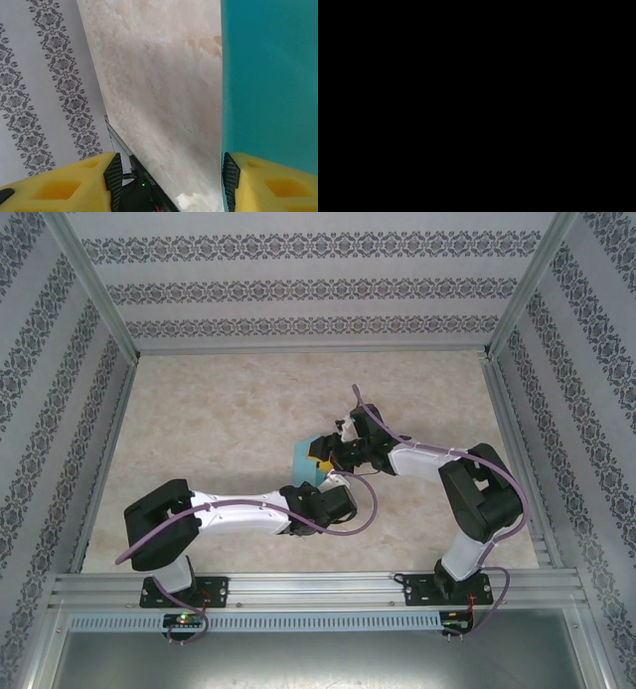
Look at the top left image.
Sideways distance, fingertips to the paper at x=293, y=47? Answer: 6cm right
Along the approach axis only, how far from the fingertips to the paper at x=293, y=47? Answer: about 5cm
